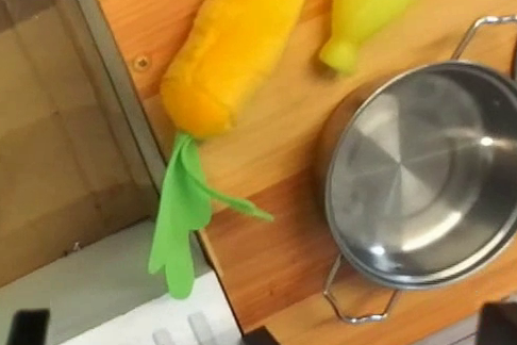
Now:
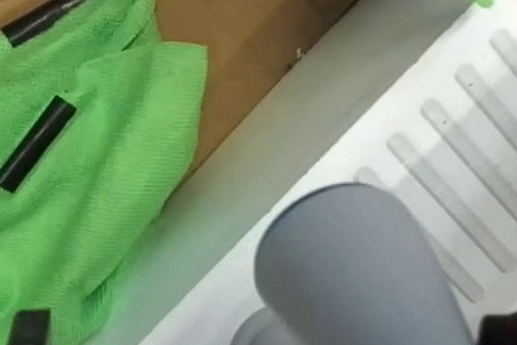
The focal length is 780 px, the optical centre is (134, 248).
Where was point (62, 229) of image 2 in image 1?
out of view
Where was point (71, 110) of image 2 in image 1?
out of view
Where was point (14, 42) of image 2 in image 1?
out of view
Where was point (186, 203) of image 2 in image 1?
out of view
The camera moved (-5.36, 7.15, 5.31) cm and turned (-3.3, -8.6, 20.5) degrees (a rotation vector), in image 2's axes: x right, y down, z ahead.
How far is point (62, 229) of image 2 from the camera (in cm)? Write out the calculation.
Match in image 1: out of view, so can't triangulate
Depth by eye ≈ 35.8 cm
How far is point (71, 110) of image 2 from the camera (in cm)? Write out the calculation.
Match in image 1: out of view, so can't triangulate
Depth by eye ≈ 34.9 cm
